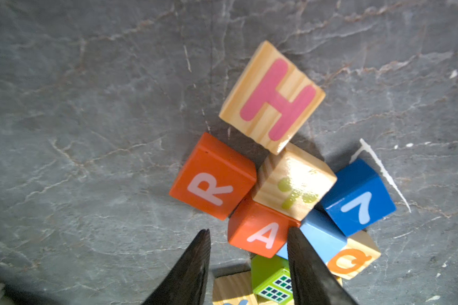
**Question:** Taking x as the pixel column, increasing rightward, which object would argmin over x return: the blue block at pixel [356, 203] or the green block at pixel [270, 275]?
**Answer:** the green block

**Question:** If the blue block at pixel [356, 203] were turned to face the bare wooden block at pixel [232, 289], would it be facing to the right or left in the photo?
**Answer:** left

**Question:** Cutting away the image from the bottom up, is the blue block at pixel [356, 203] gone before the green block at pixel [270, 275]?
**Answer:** no

